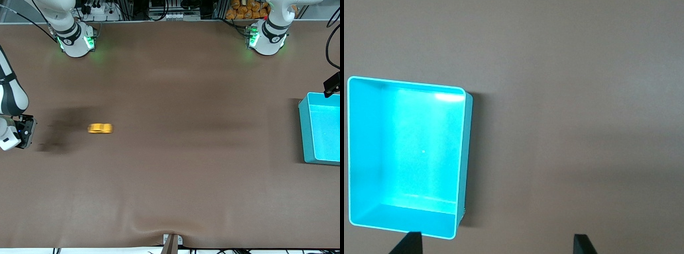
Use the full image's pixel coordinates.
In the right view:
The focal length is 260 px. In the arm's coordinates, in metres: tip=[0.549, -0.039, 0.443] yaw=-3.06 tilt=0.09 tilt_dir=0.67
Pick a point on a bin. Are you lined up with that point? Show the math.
Bin: pixel (461, 155)
Going straight down, the gripper lands at: (524, 152)
Offset right in the picture ~ -0.125 m
Offset up in the picture ~ 0.007 m
Picture right, in the arm's axes = (cos(yaw), sin(yaw)) = (cos(-3.06), sin(-3.06)) = (-0.997, -0.082)
Picture up, in the arm's axes = (-sin(yaw), cos(yaw)) = (0.082, -0.997)
Move = offset right * picture right + offset up * picture up = -0.125 * (-0.997, -0.082) + 0.007 * (0.082, -0.997) = (0.125, 0.003) m
Target = tip + move = (0.549, -0.039) + (0.125, 0.003) = (0.674, -0.036) m
Length of the move = sqrt(0.125**2 + 0.003**2) = 0.125 m
Lined up (within 0.02 m)? 0.125 >= 0.02, so no
